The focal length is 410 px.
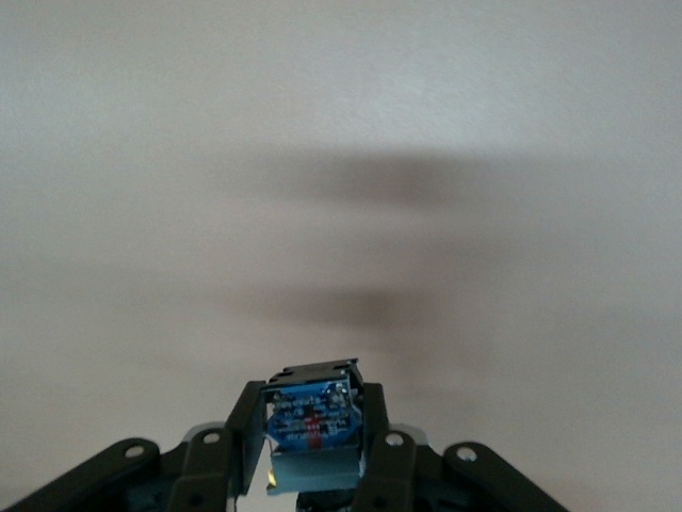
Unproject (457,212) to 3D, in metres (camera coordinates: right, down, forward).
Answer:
(0.074, -0.029, 0.266)

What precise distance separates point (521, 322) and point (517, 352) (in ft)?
0.07

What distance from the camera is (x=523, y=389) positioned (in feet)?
0.96

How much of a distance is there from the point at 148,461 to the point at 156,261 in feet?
0.76

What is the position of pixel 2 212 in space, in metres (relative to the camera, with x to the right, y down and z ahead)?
(-0.269, -0.035, 0.323)

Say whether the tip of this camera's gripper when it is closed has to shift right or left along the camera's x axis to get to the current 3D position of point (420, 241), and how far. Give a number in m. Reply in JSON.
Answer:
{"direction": "right", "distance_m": 0.062}

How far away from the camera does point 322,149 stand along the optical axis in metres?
0.27

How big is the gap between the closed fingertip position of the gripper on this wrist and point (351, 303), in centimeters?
13.6

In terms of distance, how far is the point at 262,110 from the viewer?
269mm

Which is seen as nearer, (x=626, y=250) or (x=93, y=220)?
(x=626, y=250)

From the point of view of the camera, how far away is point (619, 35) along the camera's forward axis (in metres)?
0.23

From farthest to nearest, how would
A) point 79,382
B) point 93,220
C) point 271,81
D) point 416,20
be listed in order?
point 79,382 > point 93,220 > point 271,81 > point 416,20

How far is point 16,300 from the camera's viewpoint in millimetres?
344

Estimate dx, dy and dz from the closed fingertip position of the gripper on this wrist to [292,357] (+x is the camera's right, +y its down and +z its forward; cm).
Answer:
(-2.8, 1.7, 15.2)

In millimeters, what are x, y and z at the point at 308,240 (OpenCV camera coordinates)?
(-25, -12, 288)

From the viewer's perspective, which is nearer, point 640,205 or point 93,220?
point 640,205

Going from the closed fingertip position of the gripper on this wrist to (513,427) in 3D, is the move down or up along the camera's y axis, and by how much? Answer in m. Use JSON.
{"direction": "down", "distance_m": 0.065}

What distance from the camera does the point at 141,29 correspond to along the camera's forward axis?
26.7 centimetres

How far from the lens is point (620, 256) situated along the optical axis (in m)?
0.26

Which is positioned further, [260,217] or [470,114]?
[260,217]

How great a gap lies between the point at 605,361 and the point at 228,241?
0.28 m

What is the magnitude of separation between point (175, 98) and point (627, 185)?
29.2 cm

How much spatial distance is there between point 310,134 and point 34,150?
0.21 metres

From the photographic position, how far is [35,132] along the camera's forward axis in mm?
299

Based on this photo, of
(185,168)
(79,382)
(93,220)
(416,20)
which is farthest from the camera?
(79,382)

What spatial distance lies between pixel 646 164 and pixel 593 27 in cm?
8.5

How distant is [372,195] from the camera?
273 millimetres
